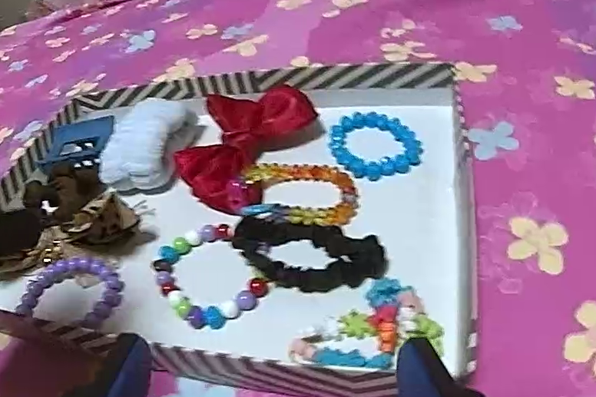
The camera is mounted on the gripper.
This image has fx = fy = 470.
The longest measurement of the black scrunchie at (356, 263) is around 7.7 centimeters.
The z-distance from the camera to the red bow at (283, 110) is 31.6 centimeters.
